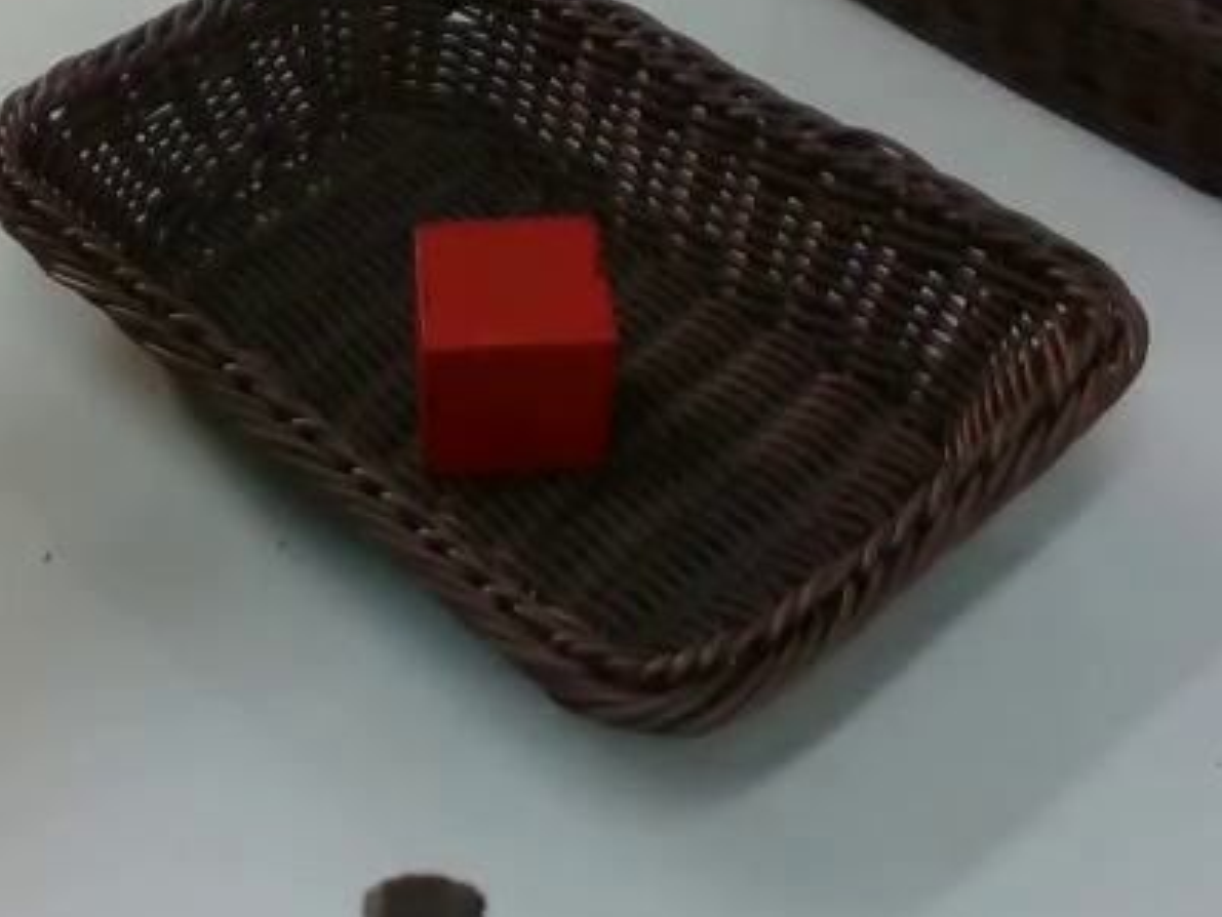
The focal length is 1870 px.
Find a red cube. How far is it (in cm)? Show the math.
Location: (512, 343)
Edges: (517, 220), (517, 472)
Size in the image = 472 - 220 = 252 px
Physical size: about 6.8 cm
Distance from the camera = focal length * physical size / size in the image = 1870 * 6.8 / 252 = 50.5 cm
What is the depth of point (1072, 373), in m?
0.451
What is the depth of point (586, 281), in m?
0.488
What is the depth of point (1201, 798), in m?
0.446
